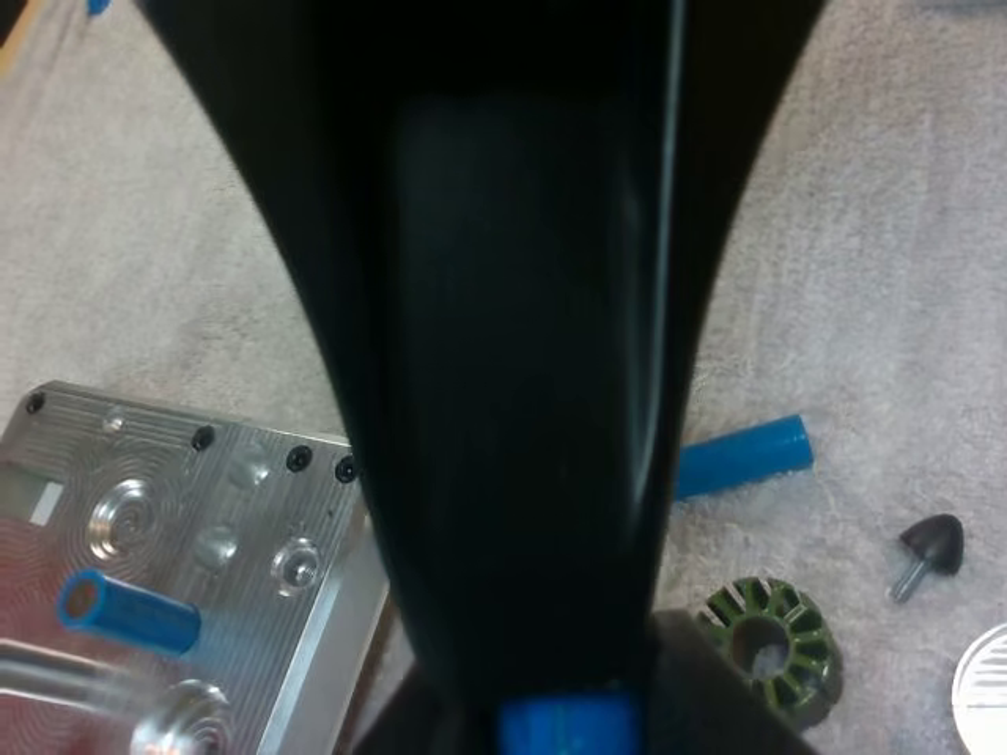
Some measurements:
Where along the depth axis is the green-and-black toothed wheel at (x=763, y=625), counting from the camera? Tell me briefly.
Maybe 286 mm.
Tell me how long the blue cylinder at (x=114, y=609) is, end to end. Tell me briefly.
I make the blue cylinder at (x=114, y=609) about 48 mm.
How far does the blue cylinder at (x=114, y=609) lie from the point of view of this shot? Tell me briefly.
The blue cylinder at (x=114, y=609) sits about 297 mm away.
How wide is the blue cylinder at (x=114, y=609) from the gripper's point of view? Tell me briefly.
Close to 17 mm.
